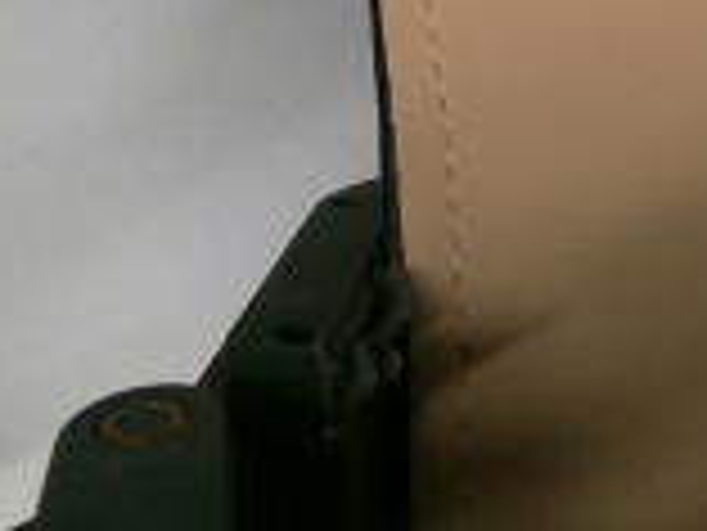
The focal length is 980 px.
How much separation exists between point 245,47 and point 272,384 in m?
0.076

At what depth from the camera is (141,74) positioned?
144 millimetres

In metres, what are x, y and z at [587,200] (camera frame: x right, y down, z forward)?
(0.020, -0.005, 0.079)

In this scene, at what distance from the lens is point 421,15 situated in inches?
3.19

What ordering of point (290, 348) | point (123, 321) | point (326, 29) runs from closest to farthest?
point (290, 348) < point (326, 29) < point (123, 321)

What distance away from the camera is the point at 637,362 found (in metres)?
0.079

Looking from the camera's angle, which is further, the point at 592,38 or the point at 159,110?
the point at 159,110

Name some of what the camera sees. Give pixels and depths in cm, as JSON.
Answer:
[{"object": "tan insole", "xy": [677, 227], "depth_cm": 7.7}]

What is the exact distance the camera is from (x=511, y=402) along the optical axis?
83mm

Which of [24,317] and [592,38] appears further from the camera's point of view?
[24,317]

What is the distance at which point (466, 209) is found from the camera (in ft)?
0.270

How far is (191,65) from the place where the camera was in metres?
0.142

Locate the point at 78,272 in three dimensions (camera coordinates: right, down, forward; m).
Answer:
(-0.039, 0.001, 0.156)

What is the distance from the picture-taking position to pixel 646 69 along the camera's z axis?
7.7 centimetres

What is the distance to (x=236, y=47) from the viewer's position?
5.50 inches

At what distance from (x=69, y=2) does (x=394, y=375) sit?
8.6 centimetres

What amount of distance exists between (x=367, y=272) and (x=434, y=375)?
0.011m
